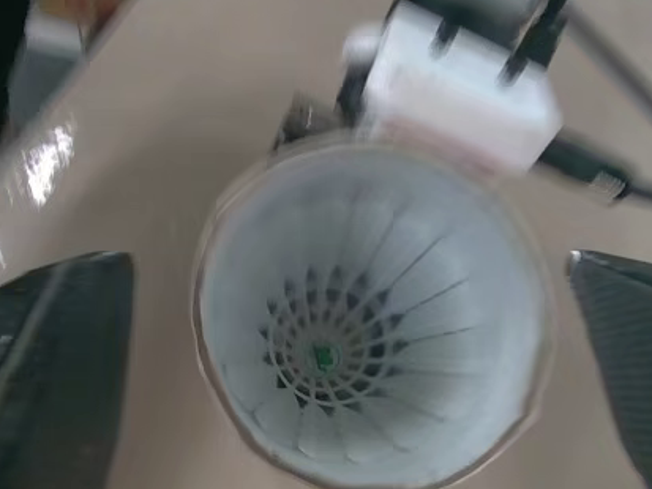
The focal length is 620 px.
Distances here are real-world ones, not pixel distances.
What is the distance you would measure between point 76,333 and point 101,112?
27.7cm

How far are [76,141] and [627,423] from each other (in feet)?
0.94

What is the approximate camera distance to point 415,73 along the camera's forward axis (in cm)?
14.5

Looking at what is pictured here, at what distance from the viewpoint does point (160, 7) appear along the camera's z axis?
1.257 ft

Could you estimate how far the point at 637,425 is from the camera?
0.09 metres

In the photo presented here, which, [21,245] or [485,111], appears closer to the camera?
[485,111]

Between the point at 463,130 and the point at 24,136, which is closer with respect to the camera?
the point at 463,130

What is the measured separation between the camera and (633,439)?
0.09 m

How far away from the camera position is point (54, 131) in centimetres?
30.8

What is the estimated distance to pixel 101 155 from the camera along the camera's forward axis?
304 millimetres

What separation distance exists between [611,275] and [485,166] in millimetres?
68

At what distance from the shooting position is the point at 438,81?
145 mm

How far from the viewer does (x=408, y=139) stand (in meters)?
0.15

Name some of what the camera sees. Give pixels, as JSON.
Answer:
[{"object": "white feathered shuttlecock", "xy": [332, 341]}]

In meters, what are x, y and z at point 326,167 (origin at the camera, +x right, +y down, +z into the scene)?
(0.000, -0.017, 0.133)

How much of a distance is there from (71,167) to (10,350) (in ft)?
0.84

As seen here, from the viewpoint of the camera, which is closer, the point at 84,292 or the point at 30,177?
the point at 84,292

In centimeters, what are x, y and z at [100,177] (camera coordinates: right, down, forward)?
(-11.0, -3.3, 29.5)
